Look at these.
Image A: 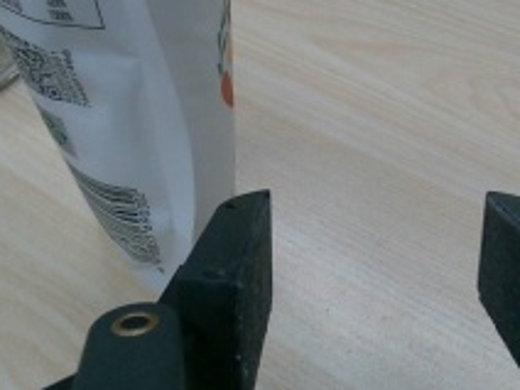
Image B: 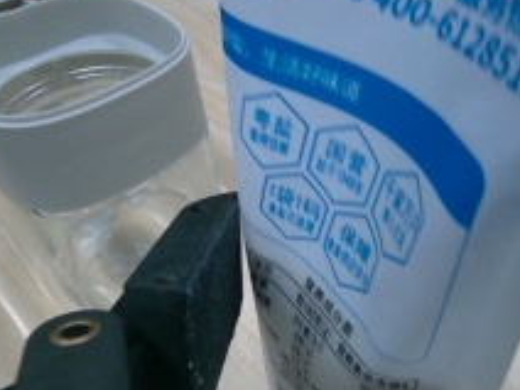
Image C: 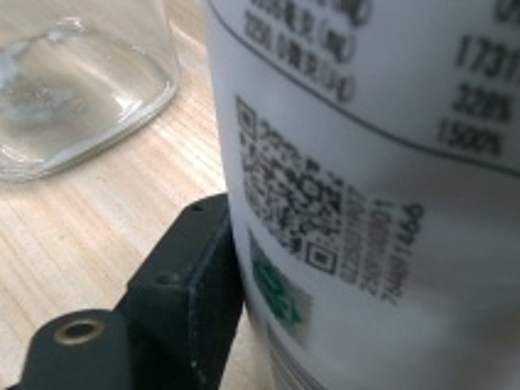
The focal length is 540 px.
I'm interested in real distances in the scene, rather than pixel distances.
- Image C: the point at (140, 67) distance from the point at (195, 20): 3.6cm.
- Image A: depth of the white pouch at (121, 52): 10.7cm.
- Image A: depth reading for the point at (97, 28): 10.4cm.
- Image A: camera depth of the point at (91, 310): 16.6cm.
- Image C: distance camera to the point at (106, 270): 13.9cm.
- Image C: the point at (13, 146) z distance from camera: 17.0cm.
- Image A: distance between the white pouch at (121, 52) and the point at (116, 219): 5.3cm.
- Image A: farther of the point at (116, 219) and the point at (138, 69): The point at (116, 219).
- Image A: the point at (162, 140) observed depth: 12.3cm.
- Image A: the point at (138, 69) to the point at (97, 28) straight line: 1.1cm.
